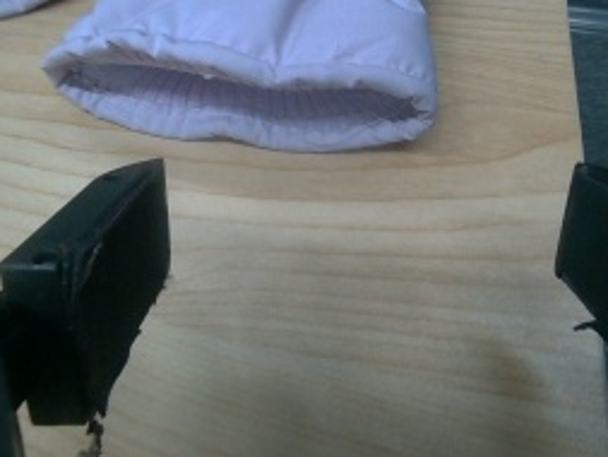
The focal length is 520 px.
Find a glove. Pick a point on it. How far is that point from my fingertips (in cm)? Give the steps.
Where the fingertips would meet: pixel (352, 198), depth ≈ 11.2 cm
Glove: pixel (251, 39), depth ≈ 13.5 cm
Forward = object depth - fingertip depth = 13.5 - 11.2 = 2.3 cm
Right of the fingertips ≈ -2.4 cm
Down from the fingertips ≈ -4.0 cm
Straight-line distance = sqrt(forward^2 + right^2 + down^2) = sqrt(2.3^2 + (-2.4)^2 + (-4.0)^2) = 5.2 cm
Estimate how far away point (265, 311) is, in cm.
12.4
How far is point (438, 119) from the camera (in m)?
0.159
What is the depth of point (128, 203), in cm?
8.0
